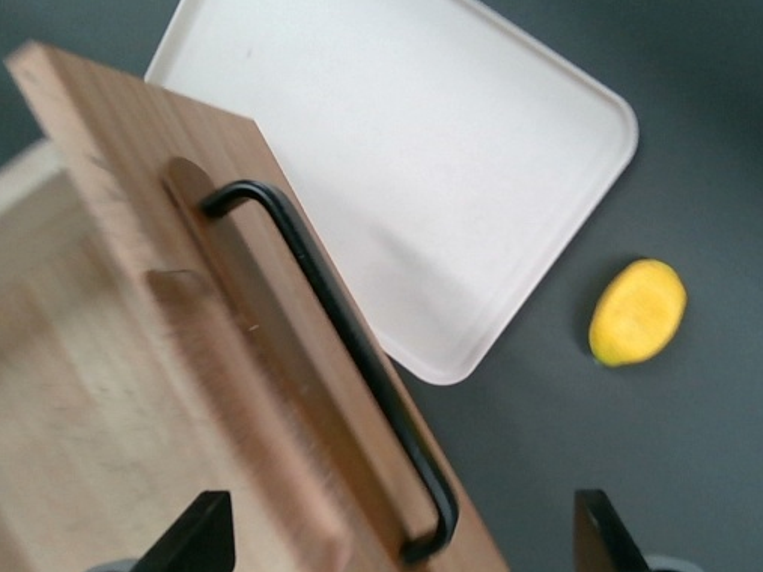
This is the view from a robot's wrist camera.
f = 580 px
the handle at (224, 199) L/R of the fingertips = left
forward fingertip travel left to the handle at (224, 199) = 7.5 cm
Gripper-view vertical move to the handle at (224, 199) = up
